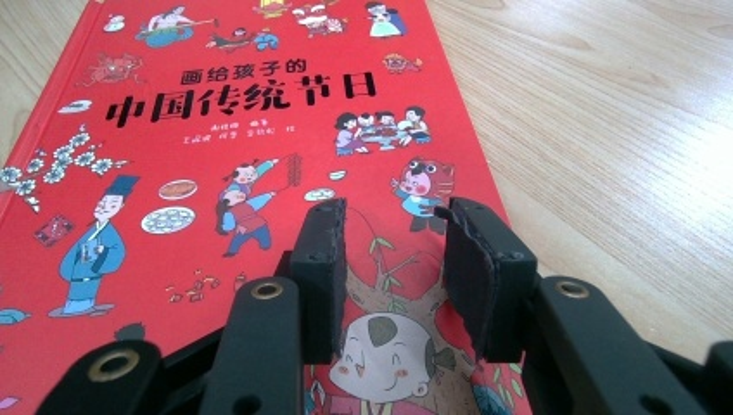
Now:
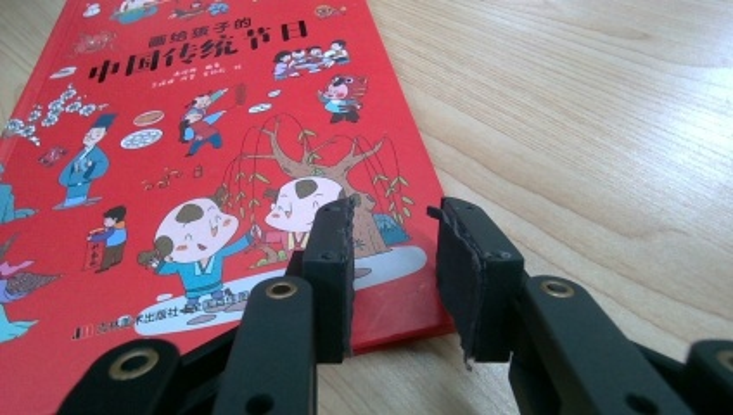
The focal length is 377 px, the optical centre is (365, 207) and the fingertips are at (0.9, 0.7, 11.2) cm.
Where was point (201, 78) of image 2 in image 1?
[244, 139]
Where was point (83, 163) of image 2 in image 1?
[93, 247]
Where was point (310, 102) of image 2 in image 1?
[383, 195]
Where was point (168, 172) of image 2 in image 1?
[201, 277]
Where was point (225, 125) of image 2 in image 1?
[275, 214]
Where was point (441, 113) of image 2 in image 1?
[539, 220]
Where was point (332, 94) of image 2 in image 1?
[411, 186]
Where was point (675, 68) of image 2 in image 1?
out of view
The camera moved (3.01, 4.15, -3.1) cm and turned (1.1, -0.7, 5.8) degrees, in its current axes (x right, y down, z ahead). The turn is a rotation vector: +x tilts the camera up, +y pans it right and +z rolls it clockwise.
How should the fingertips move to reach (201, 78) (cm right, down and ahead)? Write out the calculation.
Match in image 1: (244, 139)
Lens distortion: small
Corrected for the turn = (244, 139) rotated by (-1.1, 0.7, -5.8) degrees = (244, 159)
Shift in y = 159 − 78 = 81 px
Pixels from centre = 159 − 207 = -48 px
Depth = (focal length × move down − pixels from centre × move ahead) / shift = (377 × 4.15 − (-48) × (-3.1)) / 81 = (1564.55 − 148.8) / 81 = 1415.75 / 81 = 17.5 cm
Right of the camera = (x − centre x) × depth / focal length = (201 − 365) × 17.5 / 377 = -7.6 cm
Down from the camera = (y − centre y) × depth / focal length = (78 − 207) × 17.5 / 377 = -6.0 cm
From the fingertips = (right, down, depth) − fingertips = (-7.6, -6.0, 17.5) − (0.9, 0.7, 11.2) = (-8.5, -6.7, 6.3) cm
If I closed now, would that point be between the fingertips? no
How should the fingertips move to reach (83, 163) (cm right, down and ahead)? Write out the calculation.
Match in image 1: (93, 247)
Lens distortion: small
Corrected for the turn = (93, 247) rotated by (-1.1, 0.7, -5.8) degrees = (105, 281)
Shift in y = 281 − 163 = 118 px
Pixels from centre = 281 − 207 = 74 px
Depth = (focal length × move down − pixels from centre × move ahead) / shift = (377 × 4.15 − 74 × (-3.1)) / 118 = (1564.55 − (-229.4)) / 118 = 1793.95 / 118 = 15.2 cm
Right of the camera = (x − centre x) × depth / focal length = (83 − 365) × 15.2 / 377 = -11.4 cm
Down from the camera = (y − centre y) × depth / focal length = (163 − 207) × 15.2 / 377 = -1.8 cm
From the fingertips = (right, down, depth) − fingertips = (-11.4, -1.8, 15.2) − (0.9, 0.7, 11.2) = (-12.3, -2.5, 4.0) cm
If I closed now, would that point be between the fingertips? no
